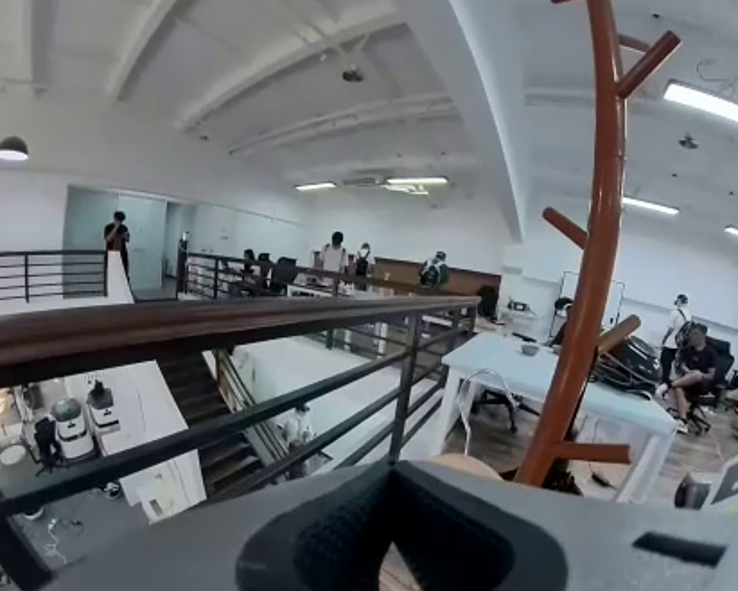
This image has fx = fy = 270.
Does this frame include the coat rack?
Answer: yes
